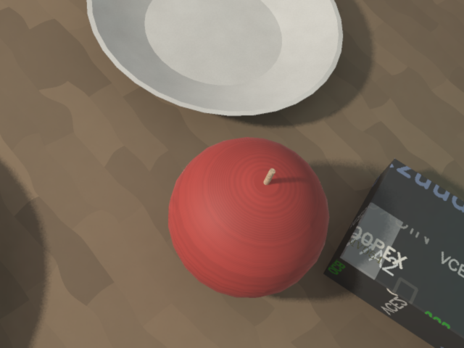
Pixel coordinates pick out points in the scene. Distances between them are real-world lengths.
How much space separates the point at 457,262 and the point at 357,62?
158 mm

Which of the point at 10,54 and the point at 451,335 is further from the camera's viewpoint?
the point at 10,54

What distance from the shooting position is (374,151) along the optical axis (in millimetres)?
353

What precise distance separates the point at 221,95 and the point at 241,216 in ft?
0.40

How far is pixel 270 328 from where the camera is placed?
28.5 centimetres

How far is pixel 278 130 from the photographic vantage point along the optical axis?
34.6 cm

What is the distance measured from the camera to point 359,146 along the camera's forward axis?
353 mm

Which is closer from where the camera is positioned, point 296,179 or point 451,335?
point 296,179

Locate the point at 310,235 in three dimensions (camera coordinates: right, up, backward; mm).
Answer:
(35, -27, -247)

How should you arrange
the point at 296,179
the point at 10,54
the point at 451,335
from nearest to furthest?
the point at 296,179
the point at 451,335
the point at 10,54

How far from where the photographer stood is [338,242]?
1.039 feet

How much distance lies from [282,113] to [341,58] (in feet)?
0.23

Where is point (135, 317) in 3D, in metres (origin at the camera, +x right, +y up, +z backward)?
(-0.047, -0.070, -0.275)

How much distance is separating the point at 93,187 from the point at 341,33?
0.19 m

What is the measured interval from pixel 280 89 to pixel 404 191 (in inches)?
3.77

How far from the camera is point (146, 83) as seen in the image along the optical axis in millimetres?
317

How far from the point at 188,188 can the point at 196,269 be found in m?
0.04

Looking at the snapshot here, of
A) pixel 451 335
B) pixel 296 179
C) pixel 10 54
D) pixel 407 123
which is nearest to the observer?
pixel 296 179

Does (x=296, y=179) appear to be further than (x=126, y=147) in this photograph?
No

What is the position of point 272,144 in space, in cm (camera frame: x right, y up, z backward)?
(1.9, 1.4, -26.1)

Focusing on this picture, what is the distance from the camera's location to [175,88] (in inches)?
12.89

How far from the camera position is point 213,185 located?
0.797ft

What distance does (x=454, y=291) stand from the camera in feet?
0.94
